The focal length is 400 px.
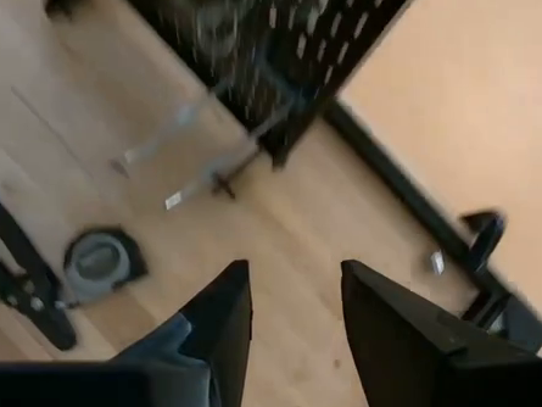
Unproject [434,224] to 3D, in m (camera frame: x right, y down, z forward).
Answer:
(0.179, 0.024, 0.438)

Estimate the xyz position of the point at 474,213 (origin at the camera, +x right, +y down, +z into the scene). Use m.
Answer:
(0.233, 0.012, 0.457)

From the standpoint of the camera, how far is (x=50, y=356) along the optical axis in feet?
1.14

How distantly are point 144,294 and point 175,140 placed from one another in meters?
0.16

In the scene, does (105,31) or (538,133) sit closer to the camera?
(105,31)

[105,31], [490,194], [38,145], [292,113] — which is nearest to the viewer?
[292,113]

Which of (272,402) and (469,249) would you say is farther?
(469,249)

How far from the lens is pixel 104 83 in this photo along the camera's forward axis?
1.326 ft

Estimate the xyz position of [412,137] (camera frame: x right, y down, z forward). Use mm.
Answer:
(165, -78, 469)

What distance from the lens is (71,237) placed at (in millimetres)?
369

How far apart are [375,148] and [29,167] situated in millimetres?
354

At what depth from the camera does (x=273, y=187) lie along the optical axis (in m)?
0.42

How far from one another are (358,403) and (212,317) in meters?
0.39

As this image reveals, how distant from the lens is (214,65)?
334 mm

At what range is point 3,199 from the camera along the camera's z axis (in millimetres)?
363

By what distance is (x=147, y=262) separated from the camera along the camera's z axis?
0.38m

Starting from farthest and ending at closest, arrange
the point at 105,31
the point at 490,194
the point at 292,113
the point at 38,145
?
the point at 490,194
the point at 105,31
the point at 38,145
the point at 292,113

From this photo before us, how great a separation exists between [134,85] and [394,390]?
0.41 metres

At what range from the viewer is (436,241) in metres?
0.45

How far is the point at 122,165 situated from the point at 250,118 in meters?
0.14

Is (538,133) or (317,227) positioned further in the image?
(538,133)

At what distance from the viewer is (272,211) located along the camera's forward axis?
41.7 cm

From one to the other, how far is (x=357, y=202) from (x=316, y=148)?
76mm
